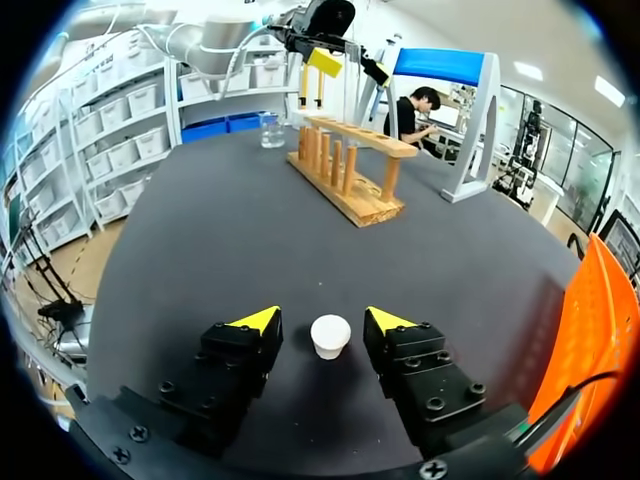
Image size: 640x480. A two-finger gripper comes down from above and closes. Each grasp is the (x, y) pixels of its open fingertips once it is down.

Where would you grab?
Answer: [[295, 341], [362, 346]]

